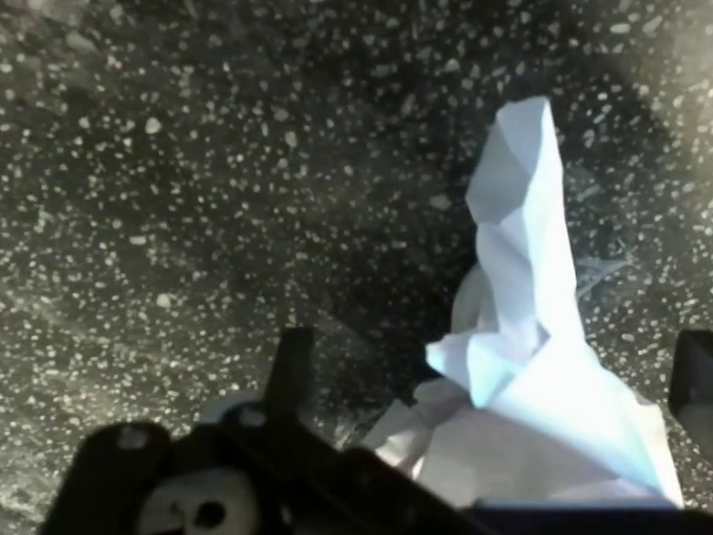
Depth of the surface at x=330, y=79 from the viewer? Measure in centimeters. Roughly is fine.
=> 15 cm
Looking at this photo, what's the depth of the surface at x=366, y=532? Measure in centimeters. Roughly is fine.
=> 8 cm
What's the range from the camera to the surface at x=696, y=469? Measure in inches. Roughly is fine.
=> 8 in
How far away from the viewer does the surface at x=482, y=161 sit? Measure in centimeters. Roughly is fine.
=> 14 cm
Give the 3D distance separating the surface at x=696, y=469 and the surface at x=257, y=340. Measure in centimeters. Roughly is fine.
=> 14 cm
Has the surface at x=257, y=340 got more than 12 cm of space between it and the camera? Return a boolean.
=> true
